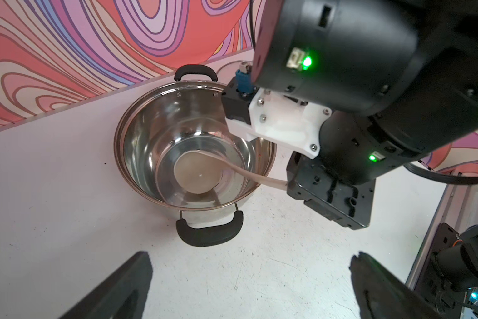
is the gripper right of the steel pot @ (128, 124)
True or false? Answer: True.
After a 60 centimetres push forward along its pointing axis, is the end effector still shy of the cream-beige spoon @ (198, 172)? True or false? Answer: False.
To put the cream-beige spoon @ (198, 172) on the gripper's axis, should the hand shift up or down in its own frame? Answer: down
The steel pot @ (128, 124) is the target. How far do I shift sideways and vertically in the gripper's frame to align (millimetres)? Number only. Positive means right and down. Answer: (-191, 31)
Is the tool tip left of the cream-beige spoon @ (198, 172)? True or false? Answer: False.
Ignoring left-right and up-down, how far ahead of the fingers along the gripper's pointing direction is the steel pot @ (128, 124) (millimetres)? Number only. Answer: 242
